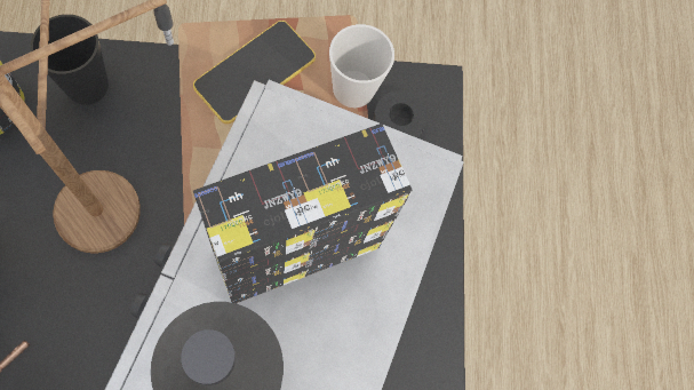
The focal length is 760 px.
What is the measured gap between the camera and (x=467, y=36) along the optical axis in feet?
6.784

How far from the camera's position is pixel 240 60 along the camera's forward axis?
99.3 centimetres

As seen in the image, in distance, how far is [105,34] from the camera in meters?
1.971

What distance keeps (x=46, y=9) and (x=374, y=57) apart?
1.356 ft

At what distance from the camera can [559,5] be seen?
212.3 cm

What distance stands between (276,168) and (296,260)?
0.370ft

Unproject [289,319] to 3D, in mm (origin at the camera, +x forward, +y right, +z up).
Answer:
(748, -56, -123)

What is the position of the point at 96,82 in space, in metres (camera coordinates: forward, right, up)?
(0.919, -0.309, 0.138)

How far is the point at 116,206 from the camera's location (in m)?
0.914

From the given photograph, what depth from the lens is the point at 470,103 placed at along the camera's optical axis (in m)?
2.008

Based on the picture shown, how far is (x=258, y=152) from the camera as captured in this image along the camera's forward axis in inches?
31.35

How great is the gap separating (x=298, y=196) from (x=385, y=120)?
0.417 m

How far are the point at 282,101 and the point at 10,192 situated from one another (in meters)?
0.376

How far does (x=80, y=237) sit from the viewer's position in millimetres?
899

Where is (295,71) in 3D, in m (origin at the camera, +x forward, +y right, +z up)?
(0.995, -0.068, 0.164)

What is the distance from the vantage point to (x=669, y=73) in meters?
2.089
